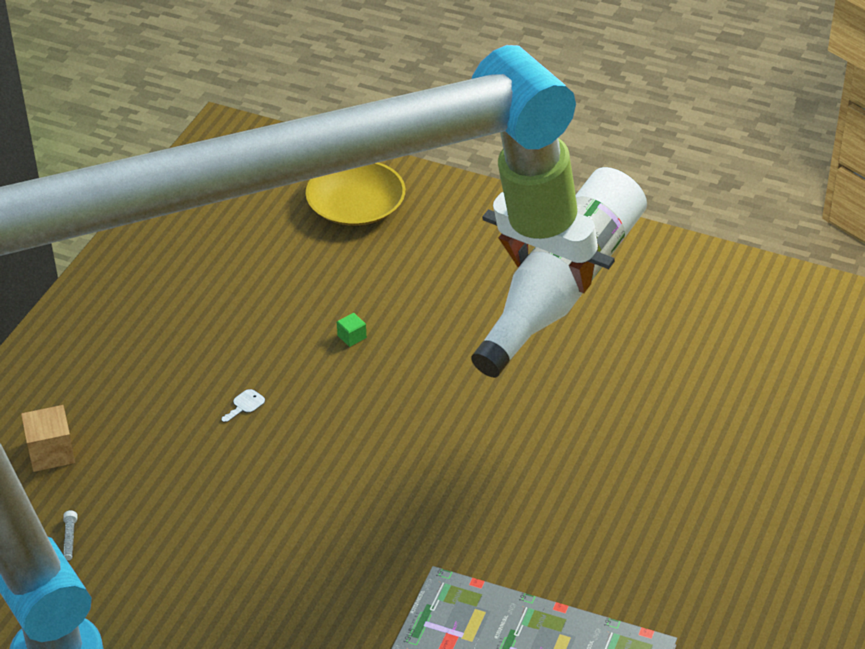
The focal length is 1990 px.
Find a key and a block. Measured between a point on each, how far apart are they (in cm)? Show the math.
Key: at (245, 404), depth: about 197.2 cm
Block: at (48, 438), depth: about 189.0 cm
Gap across the image: about 18.2 cm
Depth gap = 197.2 - 189.0 = 8.2 cm
Distance = sqrt(gap across the image^2 + depth gap^2) = sqrt(18.2^2 + 8.2^2) = 20.0 cm
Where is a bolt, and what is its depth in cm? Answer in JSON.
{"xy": [69, 533], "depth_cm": 184.4}
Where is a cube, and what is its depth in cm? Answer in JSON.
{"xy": [351, 329], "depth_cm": 202.1}
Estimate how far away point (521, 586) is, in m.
1.804
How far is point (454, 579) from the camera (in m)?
1.797
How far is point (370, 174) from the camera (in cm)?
221.7
